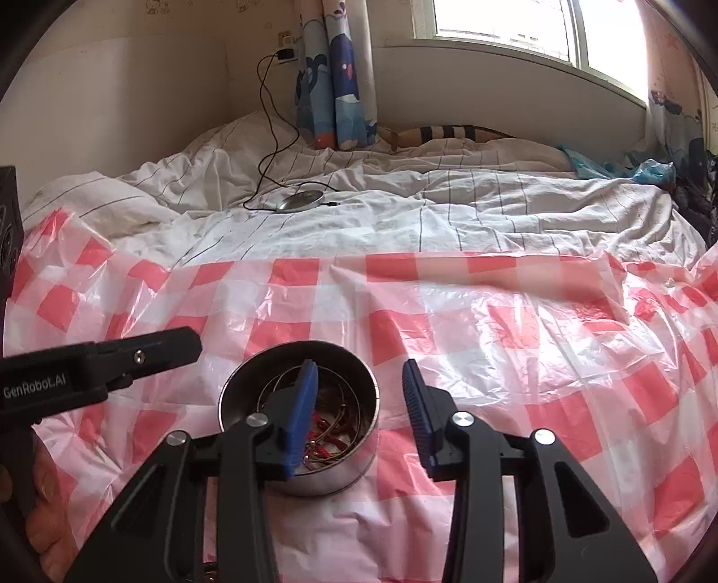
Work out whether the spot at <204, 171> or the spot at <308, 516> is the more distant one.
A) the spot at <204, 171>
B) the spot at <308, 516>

A) the spot at <204, 171>

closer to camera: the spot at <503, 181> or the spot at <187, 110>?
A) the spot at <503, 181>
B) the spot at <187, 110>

A) the spot at <503, 181>

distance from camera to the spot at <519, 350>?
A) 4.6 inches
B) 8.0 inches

B) 8.0 inches

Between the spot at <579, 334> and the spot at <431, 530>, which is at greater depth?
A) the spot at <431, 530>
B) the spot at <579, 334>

B) the spot at <579, 334>

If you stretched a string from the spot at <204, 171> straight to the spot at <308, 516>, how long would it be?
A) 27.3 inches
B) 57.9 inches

A) 27.3 inches

